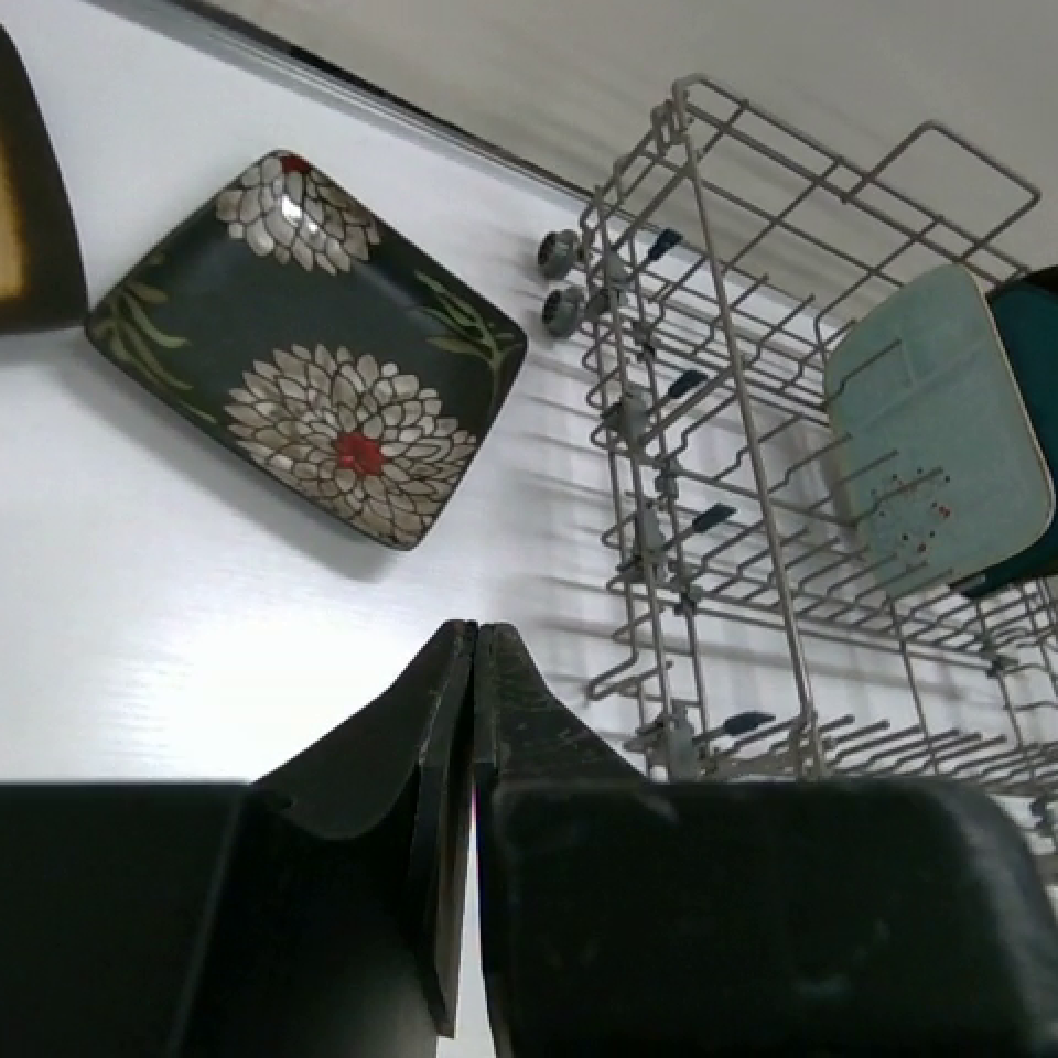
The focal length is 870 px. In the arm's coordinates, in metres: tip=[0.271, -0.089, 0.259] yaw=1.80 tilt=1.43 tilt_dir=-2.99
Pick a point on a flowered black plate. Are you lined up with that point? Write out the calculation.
Flowered black plate: pixel (285, 320)
Where the gripper would land, going straight down: (182, 856)
Offset right in the image ≈ 0.002 m
Offset up in the image ≈ 0.275 m
Image right, in the arm's axes = (cos(yaw), sin(yaw)) = (cos(1.80), sin(1.80)) = (-0.227, 0.974)
Image up, in the arm's axes = (-sin(yaw), cos(yaw)) = (-0.974, -0.227)
Move = offset right · image right + offset up · image up = 0.002 · (-0.227, 0.974) + 0.275 · (-0.974, -0.227) = (-0.268, -0.060) m
New position = tip + move = (0.271, -0.089) + (-0.268, -0.060) = (0.003, -0.149) m
Length of the move = √((-0.268)² + (-0.060)²) = 0.275 m
Lined up (within 0.02 m)? 0.275 ≥ 0.02, so no
